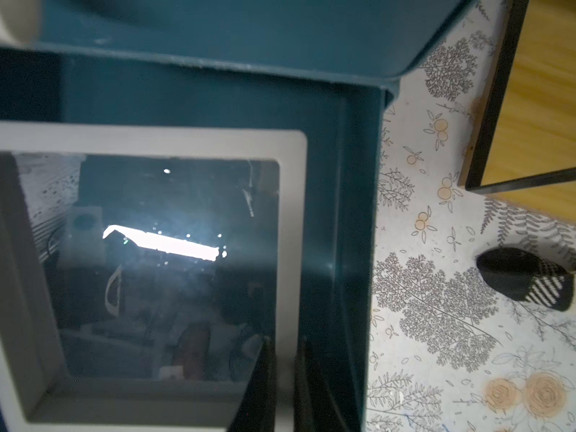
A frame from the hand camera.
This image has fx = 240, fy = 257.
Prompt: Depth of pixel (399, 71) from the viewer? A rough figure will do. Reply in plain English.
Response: The range from the camera to pixel (399, 71) is 7 centimetres.

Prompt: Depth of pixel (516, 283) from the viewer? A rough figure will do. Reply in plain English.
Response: The range from the camera to pixel (516, 283) is 21 centimetres.

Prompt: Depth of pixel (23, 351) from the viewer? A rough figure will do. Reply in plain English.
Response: The range from the camera to pixel (23, 351) is 9 centimetres.

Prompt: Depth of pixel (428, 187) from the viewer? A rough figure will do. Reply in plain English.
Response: The range from the camera to pixel (428, 187) is 23 centimetres.

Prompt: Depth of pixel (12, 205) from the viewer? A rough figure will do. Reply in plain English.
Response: The range from the camera to pixel (12, 205) is 8 centimetres.

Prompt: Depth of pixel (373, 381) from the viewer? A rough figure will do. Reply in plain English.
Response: The range from the camera to pixel (373, 381) is 23 centimetres.

